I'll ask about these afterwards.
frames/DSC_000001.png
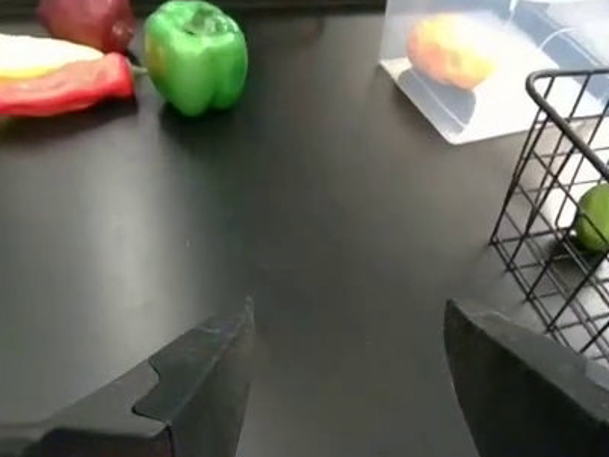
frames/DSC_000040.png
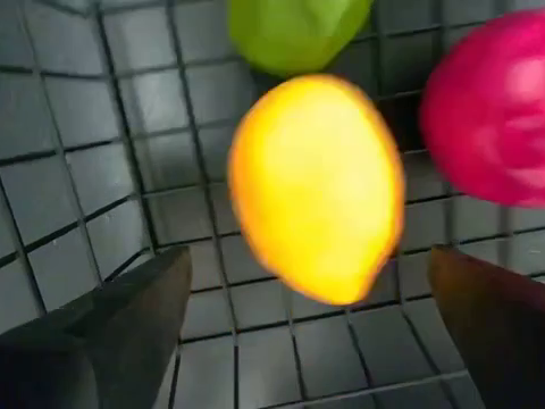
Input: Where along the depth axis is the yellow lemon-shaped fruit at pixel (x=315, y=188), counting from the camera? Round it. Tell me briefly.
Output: 12 centimeters.
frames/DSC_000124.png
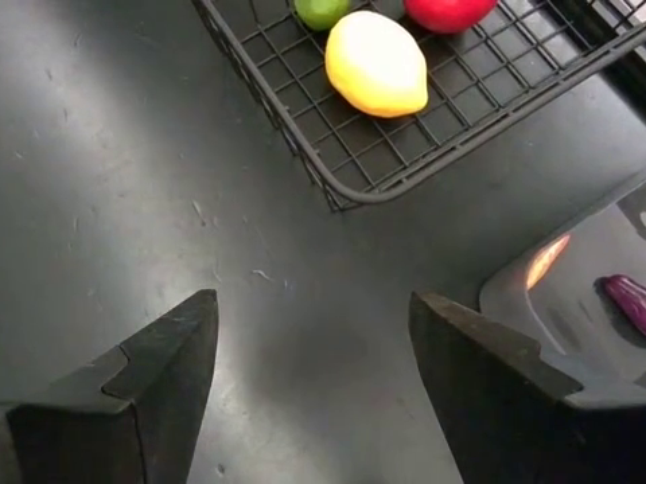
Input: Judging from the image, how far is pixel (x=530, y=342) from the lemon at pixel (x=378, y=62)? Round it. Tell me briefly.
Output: 24 centimeters or so.
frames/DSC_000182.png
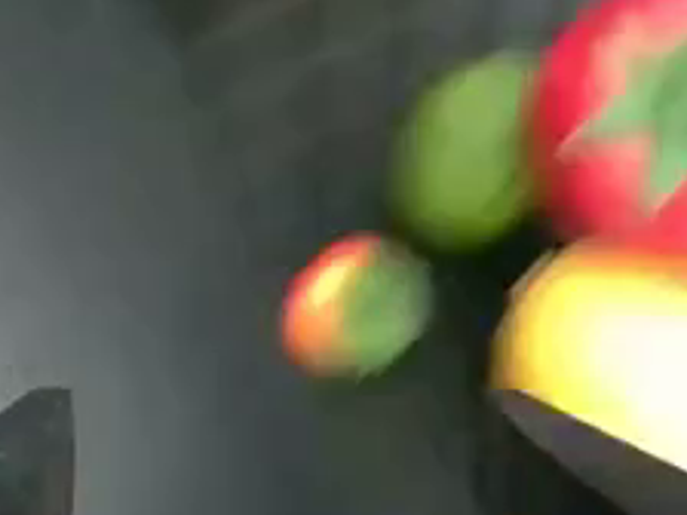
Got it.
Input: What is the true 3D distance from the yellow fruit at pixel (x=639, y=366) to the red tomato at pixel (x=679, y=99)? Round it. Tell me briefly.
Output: Around 7 centimeters.
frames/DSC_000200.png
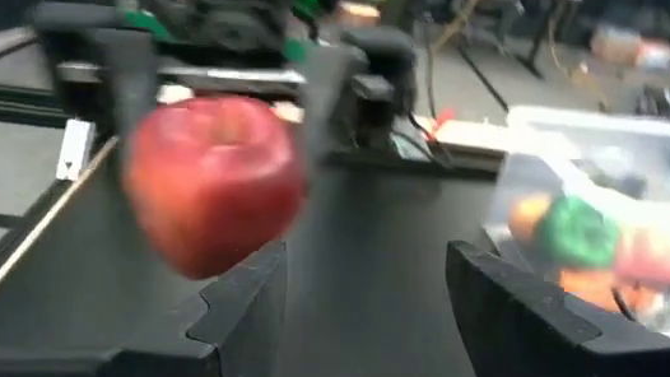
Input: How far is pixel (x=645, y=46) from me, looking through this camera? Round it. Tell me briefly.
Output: Approximately 407 centimeters.
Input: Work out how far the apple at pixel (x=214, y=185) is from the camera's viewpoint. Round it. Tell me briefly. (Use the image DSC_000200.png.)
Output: 14 centimeters from the camera.
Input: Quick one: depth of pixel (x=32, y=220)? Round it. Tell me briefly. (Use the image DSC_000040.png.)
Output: Roughly 17 centimeters from the viewpoint.
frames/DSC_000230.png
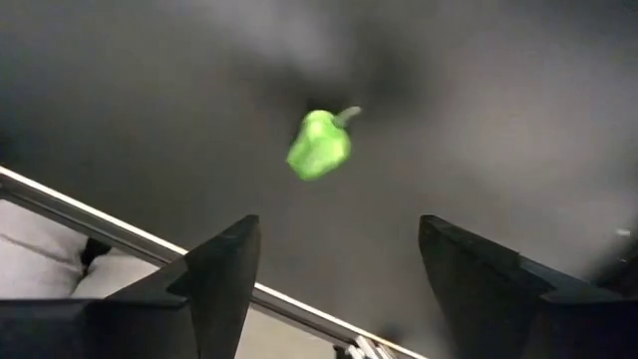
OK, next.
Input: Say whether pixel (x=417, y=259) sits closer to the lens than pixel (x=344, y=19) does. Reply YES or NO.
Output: NO
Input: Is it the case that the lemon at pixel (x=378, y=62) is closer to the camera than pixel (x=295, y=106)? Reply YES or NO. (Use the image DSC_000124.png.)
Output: YES
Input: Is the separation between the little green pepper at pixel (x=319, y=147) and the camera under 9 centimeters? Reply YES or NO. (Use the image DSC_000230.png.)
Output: NO
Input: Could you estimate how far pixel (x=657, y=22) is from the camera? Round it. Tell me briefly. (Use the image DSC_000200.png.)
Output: Approximately 397 centimeters.
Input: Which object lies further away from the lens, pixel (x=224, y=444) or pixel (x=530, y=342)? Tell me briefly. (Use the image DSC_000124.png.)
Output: Probably pixel (x=224, y=444).
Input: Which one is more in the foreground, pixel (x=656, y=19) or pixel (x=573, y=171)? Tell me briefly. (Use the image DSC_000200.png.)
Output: Pixel (x=573, y=171) is nearer the lens.
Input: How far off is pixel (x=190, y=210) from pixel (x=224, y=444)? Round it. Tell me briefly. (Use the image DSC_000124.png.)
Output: It's about 16 centimeters.
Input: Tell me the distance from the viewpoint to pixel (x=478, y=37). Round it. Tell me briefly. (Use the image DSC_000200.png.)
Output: The camera is 379 centimeters from pixel (x=478, y=37).
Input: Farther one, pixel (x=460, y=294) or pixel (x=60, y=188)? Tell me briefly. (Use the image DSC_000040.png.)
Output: Farther: pixel (x=60, y=188)
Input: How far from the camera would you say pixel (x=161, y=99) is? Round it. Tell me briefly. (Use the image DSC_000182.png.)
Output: Roughly 32 centimeters.
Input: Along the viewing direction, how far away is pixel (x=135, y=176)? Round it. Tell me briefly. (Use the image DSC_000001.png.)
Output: Somewhere near 37 centimeters.
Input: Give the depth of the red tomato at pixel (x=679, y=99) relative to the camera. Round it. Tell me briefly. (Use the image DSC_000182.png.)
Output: The depth is 23 centimeters.
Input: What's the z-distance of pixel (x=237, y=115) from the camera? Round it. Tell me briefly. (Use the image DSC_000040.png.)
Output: It's roughly 17 centimeters from the lens.
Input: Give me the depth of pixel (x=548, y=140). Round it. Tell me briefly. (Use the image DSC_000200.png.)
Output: Its depth is about 46 centimeters.
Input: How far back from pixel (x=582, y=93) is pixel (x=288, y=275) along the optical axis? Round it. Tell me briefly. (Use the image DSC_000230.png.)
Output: Pixel (x=288, y=275) is 7 centimeters farther back.
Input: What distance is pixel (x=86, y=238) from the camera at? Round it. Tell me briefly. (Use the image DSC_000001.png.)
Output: 33 centimeters.
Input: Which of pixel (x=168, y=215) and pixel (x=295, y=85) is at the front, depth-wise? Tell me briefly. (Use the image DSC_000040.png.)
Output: Pixel (x=295, y=85) is closer to the camera.
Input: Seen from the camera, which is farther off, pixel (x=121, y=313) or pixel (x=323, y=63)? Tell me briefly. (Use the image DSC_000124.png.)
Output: My answer is pixel (x=323, y=63).
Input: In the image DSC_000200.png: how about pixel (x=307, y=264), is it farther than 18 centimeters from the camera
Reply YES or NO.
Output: YES
